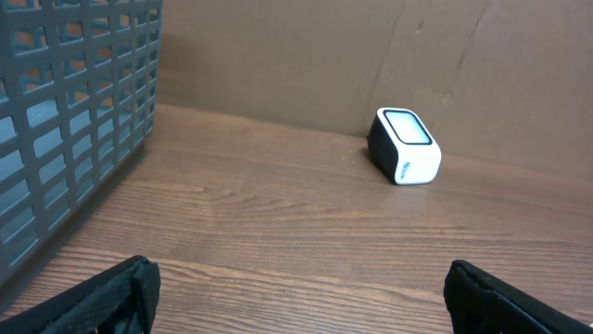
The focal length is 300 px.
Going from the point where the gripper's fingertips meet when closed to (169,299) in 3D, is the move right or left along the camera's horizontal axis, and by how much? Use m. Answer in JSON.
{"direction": "left", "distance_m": 0.109}

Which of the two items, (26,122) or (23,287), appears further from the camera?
(23,287)

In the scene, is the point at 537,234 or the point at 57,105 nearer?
the point at 57,105

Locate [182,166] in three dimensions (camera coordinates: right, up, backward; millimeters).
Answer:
(-163, 2, -428)

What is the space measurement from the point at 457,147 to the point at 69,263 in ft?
2.241

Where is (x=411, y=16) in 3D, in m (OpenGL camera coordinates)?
(0.199, 0.264, -0.520)

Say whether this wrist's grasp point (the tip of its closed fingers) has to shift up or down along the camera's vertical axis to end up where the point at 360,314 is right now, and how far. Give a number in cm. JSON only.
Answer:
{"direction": "down", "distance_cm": 10.3}

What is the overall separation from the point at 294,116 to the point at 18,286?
1.599 ft

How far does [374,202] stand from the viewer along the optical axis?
44.0 cm

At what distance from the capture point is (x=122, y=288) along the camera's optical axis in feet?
0.262

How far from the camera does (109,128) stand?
0.962 feet

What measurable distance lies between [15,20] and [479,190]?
61.6 centimetres

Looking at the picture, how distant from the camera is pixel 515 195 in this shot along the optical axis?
545mm

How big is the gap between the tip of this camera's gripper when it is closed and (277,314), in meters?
0.193

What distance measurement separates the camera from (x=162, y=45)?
558mm

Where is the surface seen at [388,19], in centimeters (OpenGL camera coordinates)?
(16.0, 25.9, -52.4)

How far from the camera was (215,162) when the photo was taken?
1.481 ft

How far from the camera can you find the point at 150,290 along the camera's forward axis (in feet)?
0.313

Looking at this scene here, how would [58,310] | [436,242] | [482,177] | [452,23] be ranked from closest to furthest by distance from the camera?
[58,310] < [436,242] < [452,23] < [482,177]

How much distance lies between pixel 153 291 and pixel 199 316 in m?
0.175

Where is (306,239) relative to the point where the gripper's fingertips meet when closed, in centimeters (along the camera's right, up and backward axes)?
(1.1, -5.0, -25.4)

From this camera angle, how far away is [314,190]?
437 mm

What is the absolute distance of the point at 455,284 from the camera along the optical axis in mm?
91

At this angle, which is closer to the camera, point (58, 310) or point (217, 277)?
point (58, 310)

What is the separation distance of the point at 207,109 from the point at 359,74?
312mm

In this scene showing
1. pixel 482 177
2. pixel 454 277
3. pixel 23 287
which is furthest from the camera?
pixel 482 177

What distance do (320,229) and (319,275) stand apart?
0.069 meters
